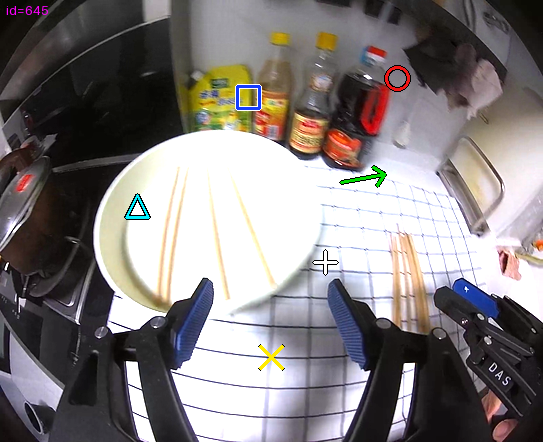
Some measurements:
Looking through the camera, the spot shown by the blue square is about 350 mm away.
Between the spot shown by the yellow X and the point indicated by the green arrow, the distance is 427 mm.
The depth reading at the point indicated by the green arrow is 412 mm.
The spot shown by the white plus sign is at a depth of 281 mm.
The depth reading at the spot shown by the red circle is 286 mm.
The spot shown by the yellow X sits 208 mm from the camera.
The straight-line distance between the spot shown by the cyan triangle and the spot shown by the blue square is 289 mm.
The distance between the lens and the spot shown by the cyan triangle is 283 mm.
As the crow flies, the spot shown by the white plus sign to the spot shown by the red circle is 403 mm.
